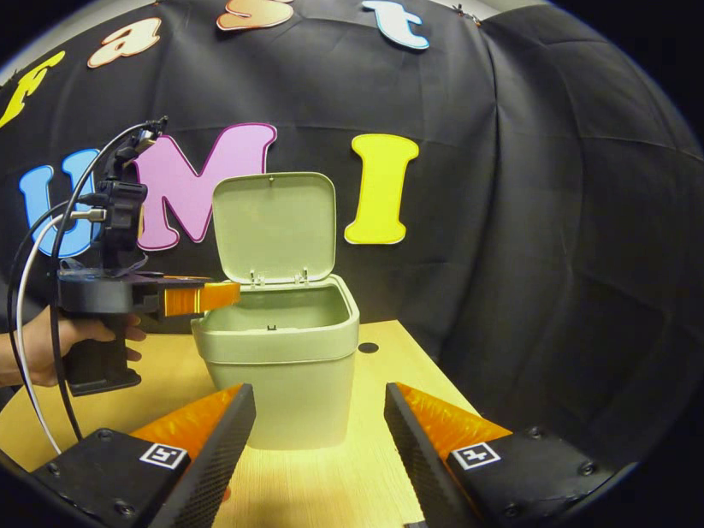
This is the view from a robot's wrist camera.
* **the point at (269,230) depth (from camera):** 0.426 m.
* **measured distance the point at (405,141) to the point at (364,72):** 0.225 m.
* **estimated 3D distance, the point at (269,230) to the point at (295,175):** 0.109 m.
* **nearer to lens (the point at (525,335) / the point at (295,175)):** The point at (295,175).
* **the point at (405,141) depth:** 0.585 m.
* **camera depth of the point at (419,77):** 0.528 m.
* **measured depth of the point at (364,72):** 0.500 m.
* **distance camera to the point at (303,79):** 0.477 m.
